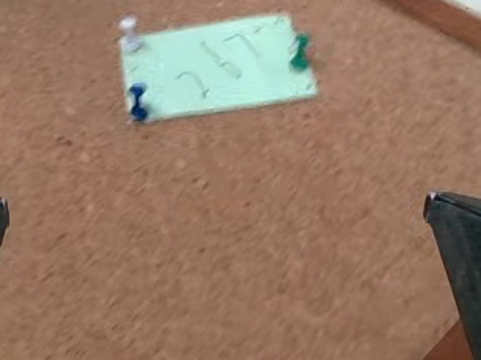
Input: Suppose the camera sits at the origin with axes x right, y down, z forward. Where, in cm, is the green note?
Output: (3.0, -3.8, 25.3)
